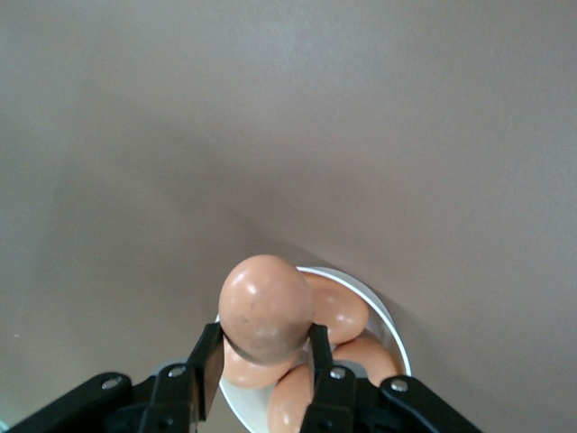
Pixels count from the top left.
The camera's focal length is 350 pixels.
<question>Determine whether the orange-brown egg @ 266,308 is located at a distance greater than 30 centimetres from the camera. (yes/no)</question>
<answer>No.</answer>
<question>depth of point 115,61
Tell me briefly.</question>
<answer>It's roughly 27.5 centimetres from the lens.</answer>
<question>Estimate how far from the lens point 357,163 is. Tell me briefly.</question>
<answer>I'd say 21.7 centimetres.</answer>
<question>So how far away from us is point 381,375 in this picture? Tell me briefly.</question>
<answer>Approximately 18.2 centimetres.</answer>
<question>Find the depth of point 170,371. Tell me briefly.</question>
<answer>Roughly 11.7 centimetres from the viewpoint.</answer>
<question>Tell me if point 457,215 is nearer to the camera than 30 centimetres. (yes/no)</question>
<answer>Yes.</answer>
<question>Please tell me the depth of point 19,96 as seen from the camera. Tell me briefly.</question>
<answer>Close to 32.0 centimetres.</answer>
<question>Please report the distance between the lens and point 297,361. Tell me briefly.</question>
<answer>Approximately 21.9 centimetres.</answer>
